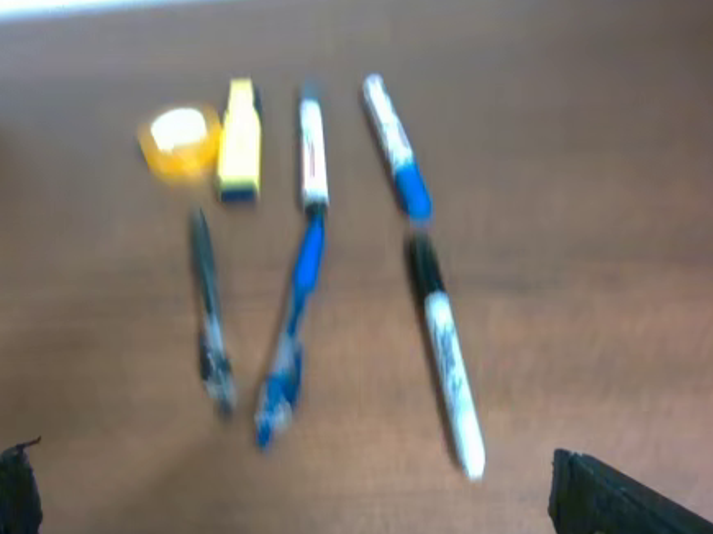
In this image, is the marker at pixel (423, 262) less than 20 in from the tips of the fingers?
(a) Yes (b) No
a
Find the gripper displacement, left-right and up-down in the camera view, that aligns it with the yellow highlighter at pixel (241, 131).
(a) right by 1.6 in, up by 0.6 in (b) left by 1.6 in, up by 0.6 in
b
find the forward offset of the yellow highlighter at pixel (241, 131) from the fingertips along the approach axis
(a) 5.8 in (b) 11.8 in
b
